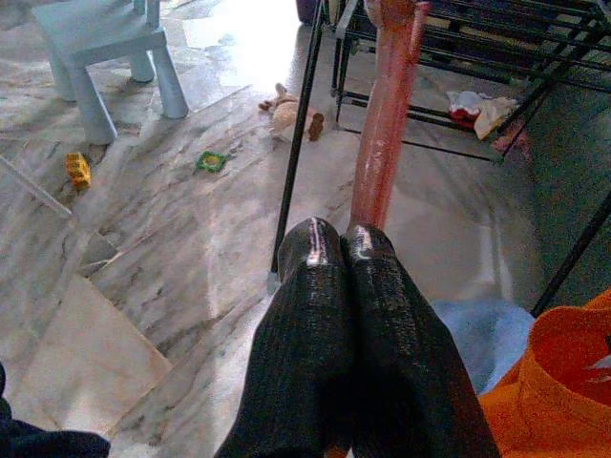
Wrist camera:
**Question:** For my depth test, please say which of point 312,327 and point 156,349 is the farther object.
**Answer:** point 156,349

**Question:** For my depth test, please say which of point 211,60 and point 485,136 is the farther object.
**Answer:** point 211,60

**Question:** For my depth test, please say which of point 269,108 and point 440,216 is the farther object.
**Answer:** point 269,108

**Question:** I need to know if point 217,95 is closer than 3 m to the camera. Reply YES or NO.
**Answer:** YES

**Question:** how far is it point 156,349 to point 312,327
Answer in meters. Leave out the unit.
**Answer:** 0.802

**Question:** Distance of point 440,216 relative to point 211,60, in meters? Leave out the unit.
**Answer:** 0.964

